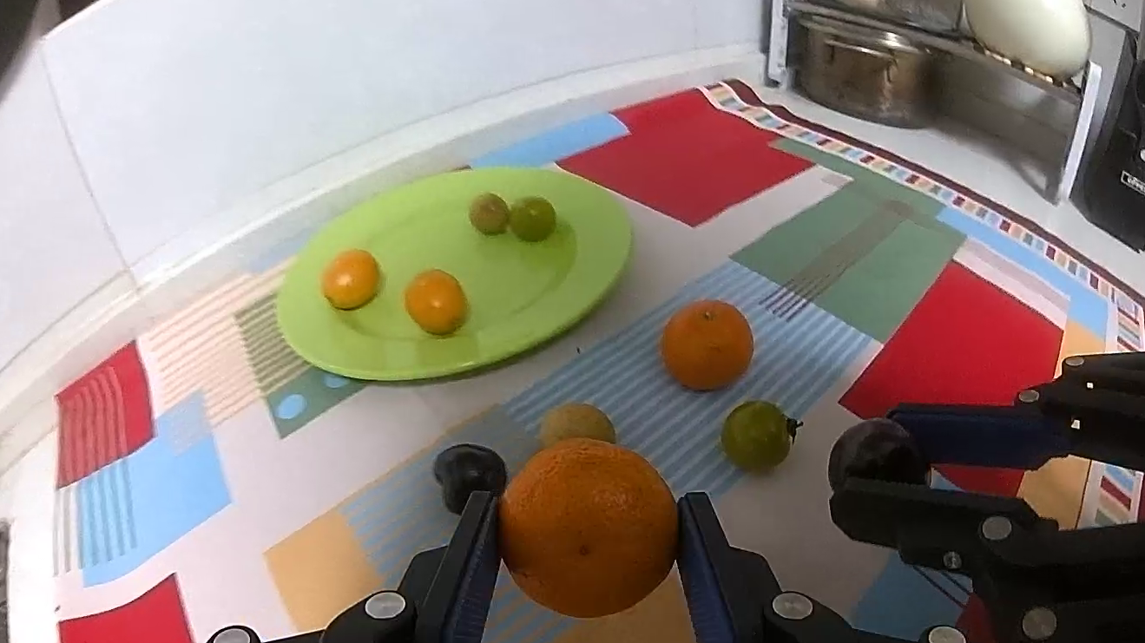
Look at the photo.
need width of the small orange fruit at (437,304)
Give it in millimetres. 35 millimetres
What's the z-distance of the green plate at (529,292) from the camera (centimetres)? 29.1 centimetres
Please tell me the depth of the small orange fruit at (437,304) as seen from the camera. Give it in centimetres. 25.8 centimetres
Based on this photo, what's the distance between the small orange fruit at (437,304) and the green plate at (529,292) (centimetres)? 5.5 centimetres
